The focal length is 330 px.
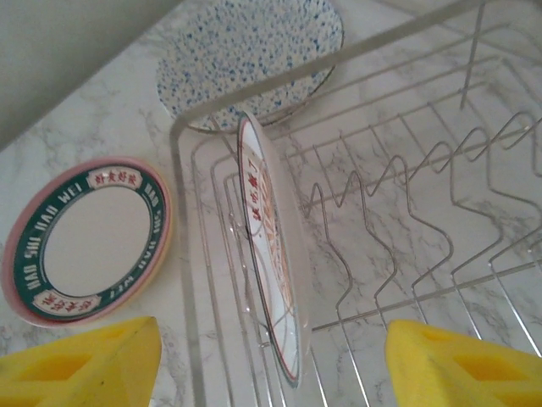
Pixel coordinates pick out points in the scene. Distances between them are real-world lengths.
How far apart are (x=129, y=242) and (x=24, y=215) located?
14.1 centimetres

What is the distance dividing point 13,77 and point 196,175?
0.396 metres

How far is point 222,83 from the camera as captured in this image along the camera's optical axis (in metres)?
0.429

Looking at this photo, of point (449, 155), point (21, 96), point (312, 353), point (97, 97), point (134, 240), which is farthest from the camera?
point (21, 96)

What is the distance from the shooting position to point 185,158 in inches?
16.29

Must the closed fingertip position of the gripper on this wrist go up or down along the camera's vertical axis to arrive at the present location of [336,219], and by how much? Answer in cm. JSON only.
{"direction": "up", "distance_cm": 2.3}

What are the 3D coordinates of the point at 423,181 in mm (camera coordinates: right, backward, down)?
(148, -321, -24)

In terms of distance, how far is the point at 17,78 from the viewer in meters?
0.535

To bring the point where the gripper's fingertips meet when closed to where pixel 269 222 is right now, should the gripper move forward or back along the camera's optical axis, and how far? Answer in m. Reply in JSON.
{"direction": "forward", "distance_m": 0.178}

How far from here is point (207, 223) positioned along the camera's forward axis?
14.40 inches

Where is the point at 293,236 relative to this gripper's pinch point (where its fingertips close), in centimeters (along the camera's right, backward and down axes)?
(0.9, -5.0, -2.3)

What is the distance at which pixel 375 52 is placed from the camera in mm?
404

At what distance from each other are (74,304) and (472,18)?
0.519 meters

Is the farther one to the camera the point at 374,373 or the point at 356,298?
the point at 356,298

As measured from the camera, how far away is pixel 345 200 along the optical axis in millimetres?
334

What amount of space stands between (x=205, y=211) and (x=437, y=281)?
0.241m

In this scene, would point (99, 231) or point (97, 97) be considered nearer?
point (99, 231)

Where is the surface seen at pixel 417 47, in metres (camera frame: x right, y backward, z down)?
(0.173, -0.391, -0.188)

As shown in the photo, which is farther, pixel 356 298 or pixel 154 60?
pixel 154 60

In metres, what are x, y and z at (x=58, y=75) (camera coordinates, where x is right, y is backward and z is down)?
(-0.368, -0.571, -0.225)

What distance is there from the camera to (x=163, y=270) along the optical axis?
35.6cm

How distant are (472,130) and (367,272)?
176 mm

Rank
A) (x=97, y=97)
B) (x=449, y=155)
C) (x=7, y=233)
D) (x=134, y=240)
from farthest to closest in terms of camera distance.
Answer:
(x=97, y=97)
(x=7, y=233)
(x=134, y=240)
(x=449, y=155)

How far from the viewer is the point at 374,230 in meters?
0.315

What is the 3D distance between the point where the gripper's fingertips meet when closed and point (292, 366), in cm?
13.7

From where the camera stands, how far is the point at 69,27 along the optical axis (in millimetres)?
542

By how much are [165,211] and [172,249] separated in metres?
0.043
